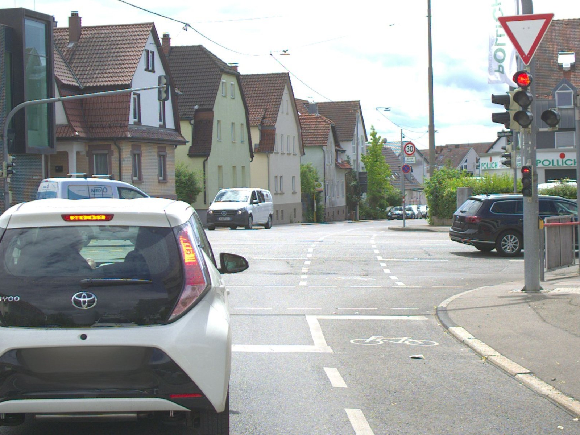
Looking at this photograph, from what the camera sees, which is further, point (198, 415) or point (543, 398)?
point (543, 398)

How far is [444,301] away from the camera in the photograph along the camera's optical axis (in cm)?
1794

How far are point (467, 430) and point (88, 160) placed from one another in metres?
57.3

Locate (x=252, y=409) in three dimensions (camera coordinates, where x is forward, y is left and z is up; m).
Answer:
(8.89, 0.27, -1.36)

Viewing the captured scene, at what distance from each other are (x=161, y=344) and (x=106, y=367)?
349 millimetres

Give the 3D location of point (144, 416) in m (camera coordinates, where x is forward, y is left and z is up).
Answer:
(6.68, 0.78, -1.06)

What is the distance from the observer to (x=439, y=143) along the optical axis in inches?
2346

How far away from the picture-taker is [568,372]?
1063cm

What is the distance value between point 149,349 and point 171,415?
380 millimetres

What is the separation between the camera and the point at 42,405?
663cm

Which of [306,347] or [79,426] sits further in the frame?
[306,347]

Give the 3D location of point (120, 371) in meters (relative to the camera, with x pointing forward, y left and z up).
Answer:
(6.69, 0.91, -0.82)

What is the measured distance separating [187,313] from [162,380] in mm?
391

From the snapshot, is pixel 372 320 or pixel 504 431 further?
pixel 372 320

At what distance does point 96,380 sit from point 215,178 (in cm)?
7017

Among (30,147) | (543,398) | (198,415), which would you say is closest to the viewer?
(198,415)

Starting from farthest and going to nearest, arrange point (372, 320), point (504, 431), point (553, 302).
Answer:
point (553, 302) → point (372, 320) → point (504, 431)

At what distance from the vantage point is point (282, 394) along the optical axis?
9.42 m

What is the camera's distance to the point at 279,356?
1158 cm

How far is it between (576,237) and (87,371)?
16.8 m

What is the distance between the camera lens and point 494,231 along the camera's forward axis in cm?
2954

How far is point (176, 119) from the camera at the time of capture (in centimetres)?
6980

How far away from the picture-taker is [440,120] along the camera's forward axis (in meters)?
59.6
